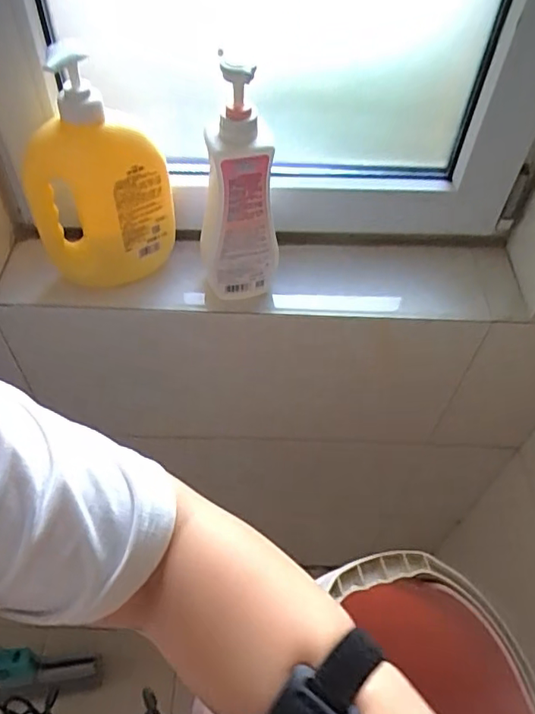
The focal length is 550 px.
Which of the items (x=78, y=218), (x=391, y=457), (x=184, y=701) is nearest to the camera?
(x=78, y=218)

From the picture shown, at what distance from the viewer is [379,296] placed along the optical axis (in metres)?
0.809

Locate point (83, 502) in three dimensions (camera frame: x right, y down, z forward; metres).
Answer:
(-0.087, 0.069, 0.259)

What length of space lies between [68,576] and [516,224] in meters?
0.665

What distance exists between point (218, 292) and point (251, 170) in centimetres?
17.4

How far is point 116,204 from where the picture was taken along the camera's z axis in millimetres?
591

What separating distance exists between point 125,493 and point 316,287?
571mm

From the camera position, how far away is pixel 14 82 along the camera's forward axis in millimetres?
567

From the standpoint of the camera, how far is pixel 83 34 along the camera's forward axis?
574 mm

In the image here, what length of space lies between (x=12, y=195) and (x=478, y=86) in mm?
553

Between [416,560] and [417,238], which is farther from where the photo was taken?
[417,238]

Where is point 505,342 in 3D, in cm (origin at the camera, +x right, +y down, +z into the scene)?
(29.9, -1.8, 69.6)

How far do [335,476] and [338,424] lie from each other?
5.95 inches

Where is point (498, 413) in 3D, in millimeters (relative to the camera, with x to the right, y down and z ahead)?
(351, 86, 840)

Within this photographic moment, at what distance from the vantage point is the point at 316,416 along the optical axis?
85.3 centimetres

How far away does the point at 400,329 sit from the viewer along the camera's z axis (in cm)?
67.5

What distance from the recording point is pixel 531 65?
53.7 cm

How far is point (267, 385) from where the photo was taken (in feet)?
2.637

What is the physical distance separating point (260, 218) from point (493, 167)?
0.290 meters

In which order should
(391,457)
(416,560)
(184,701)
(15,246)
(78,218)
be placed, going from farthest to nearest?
1. (184,701)
2. (391,457)
3. (15,246)
4. (78,218)
5. (416,560)

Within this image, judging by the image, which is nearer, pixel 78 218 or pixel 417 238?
pixel 78 218

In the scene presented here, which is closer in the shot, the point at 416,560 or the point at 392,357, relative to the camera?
the point at 416,560

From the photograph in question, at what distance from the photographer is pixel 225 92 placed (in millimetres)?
503
